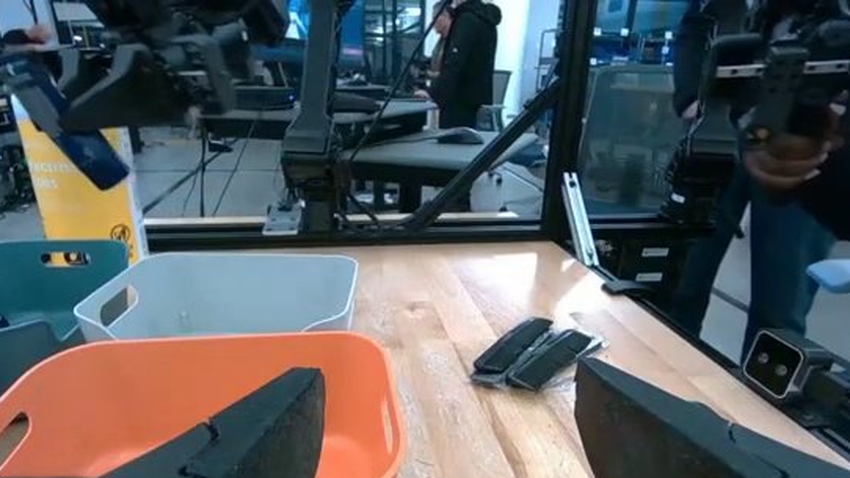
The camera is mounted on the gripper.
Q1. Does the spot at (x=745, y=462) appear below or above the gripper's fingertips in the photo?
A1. below

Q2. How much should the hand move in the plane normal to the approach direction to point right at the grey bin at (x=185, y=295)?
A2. left 216 millimeters / down 116 millimeters

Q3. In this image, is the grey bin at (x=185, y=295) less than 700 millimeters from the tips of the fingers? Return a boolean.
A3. true

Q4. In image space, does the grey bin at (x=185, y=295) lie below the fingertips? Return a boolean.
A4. false

